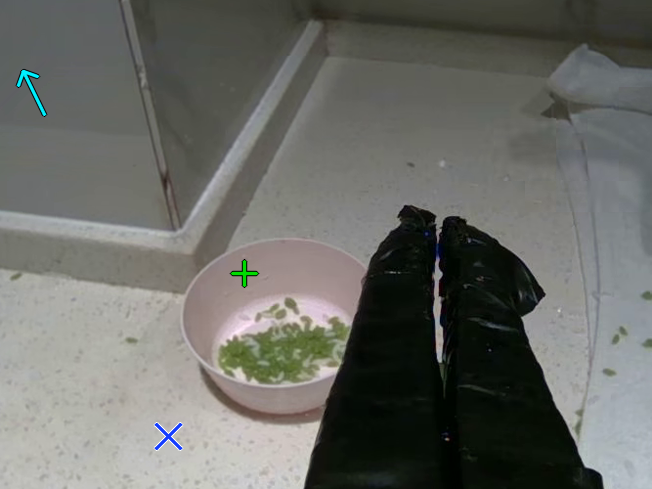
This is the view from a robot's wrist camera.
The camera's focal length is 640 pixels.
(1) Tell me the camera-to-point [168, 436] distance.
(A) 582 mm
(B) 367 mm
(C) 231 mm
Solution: (B)
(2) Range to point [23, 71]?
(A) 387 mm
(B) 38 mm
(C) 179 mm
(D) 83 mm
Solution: (A)
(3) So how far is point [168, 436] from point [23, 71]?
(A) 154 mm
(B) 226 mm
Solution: (B)
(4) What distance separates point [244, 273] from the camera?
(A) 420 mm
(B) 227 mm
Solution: (A)
